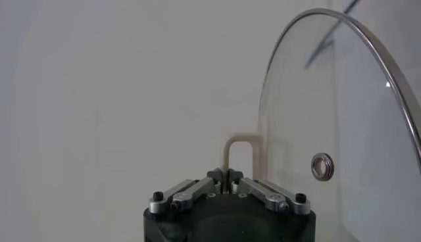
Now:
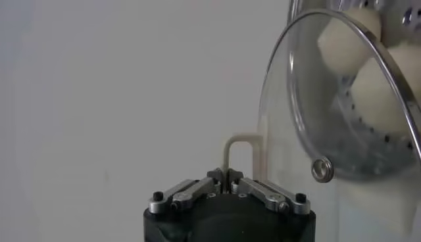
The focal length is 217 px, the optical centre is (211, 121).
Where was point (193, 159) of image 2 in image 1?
[183, 86]
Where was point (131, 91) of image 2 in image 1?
[119, 21]
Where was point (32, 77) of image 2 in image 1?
[20, 13]
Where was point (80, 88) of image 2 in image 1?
[68, 22]
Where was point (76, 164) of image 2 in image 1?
[67, 97]
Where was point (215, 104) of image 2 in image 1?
[203, 29]
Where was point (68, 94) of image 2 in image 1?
[57, 28]
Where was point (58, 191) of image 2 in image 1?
[50, 126]
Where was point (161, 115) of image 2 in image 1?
[149, 43]
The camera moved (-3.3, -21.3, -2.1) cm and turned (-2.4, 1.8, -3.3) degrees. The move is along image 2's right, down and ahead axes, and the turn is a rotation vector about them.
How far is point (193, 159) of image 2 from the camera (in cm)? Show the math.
Match in image 1: (183, 86)
Lens distortion: small
Corrected for the turn = (183, 86) rotated by (2.4, -1.8, 3.3) degrees = (178, 75)
Disparity in y = 75 - 159 = -84 px
Pixels from centre = 75 - 121 = -46 px
Depth = (focal length * move down - pixels from centre * move ahead) / disparity = (217 * (-21.3) - (-46) * (-2.1)) / (-84) = (-4622.1 - 96.6) / (-84) = -4718.7 / (-84) = 56.2 cm
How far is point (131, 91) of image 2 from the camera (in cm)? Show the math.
Match in image 1: (119, 21)
Lens distortion: small
Corrected for the turn = (119, 21) rotated by (2.4, -1.8, 3.3) degrees = (115, 3)
Disparity in y = 3 - 91 = -88 px
Pixels from centre = 3 - 121 = -118 px
Depth = (focal length * move down - pixels from centre * move ahead) / disparity = (217 * (-21.3) - (-118) * (-2.1)) / (-88) = (-4622.1 - 247.8) / (-88) = -4869.9 / (-88) = 55.3 cm
